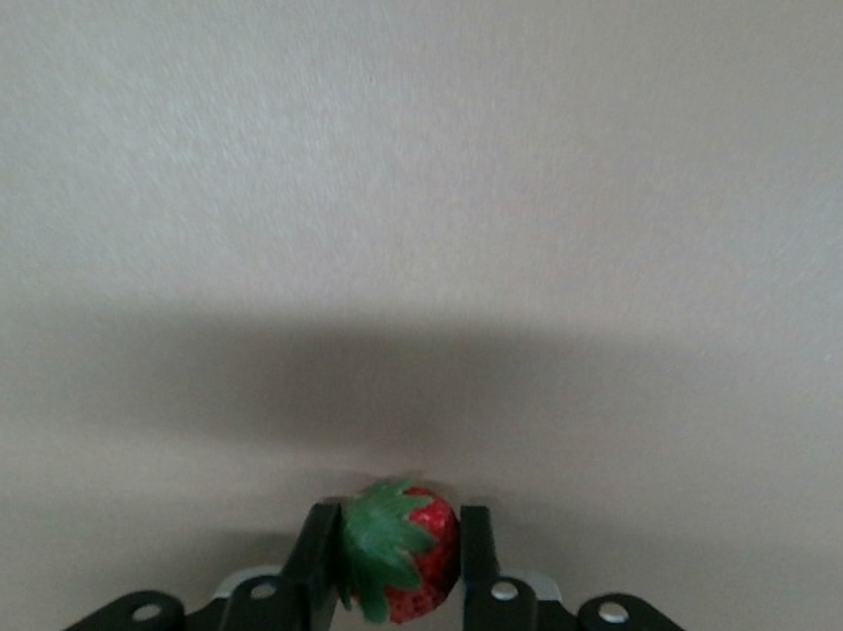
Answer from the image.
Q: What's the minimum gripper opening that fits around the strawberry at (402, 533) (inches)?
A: I'd estimate 1 in.
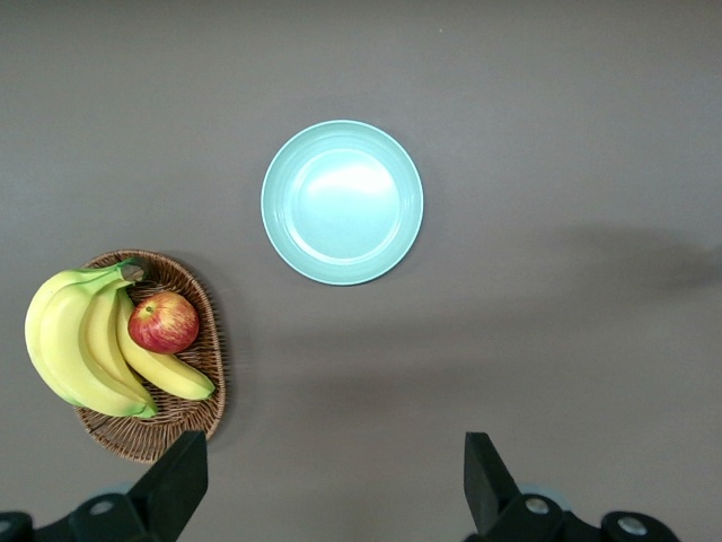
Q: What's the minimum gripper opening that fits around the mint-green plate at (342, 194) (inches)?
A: I'd estimate 8 in.
